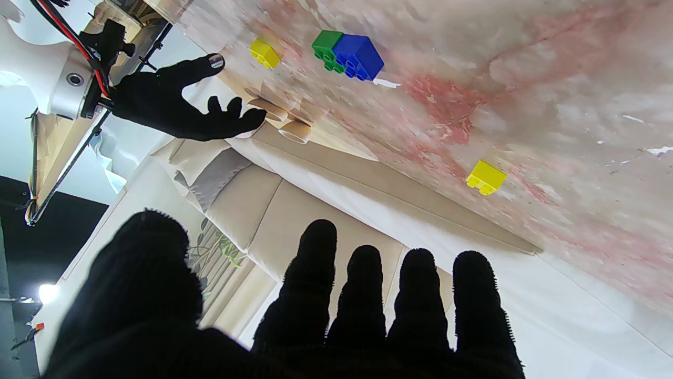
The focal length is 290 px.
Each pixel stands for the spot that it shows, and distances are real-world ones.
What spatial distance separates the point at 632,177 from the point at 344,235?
19.53 inches

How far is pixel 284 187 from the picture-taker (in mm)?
766

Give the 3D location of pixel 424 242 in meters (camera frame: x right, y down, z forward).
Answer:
(0.165, 0.096, 0.564)

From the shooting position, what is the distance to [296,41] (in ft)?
1.06

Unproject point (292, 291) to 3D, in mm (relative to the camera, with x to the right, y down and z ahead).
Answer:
(-19, 38, 110)

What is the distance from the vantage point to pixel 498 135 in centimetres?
24.5

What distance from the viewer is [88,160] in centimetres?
310.8

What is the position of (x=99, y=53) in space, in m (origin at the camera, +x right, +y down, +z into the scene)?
(-0.255, -0.147, 0.299)

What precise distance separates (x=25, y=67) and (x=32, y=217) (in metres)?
1.86

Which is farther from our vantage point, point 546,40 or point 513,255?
point 513,255

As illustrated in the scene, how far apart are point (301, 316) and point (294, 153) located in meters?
0.73

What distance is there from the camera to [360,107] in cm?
39.2

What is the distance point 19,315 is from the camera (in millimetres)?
2473

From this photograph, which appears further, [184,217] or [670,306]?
[184,217]

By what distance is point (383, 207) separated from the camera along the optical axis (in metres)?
0.62

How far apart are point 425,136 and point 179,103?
29.5 cm

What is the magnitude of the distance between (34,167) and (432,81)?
8.871ft

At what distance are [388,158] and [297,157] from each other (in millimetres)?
314

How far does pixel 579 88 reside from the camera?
6.06 inches

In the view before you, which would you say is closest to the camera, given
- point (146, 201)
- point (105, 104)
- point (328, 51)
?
point (328, 51)

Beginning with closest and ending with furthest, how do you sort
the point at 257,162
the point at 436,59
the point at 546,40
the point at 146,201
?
1. the point at 546,40
2. the point at 436,59
3. the point at 257,162
4. the point at 146,201

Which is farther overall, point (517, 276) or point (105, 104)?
point (517, 276)

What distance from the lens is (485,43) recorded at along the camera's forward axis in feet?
0.54
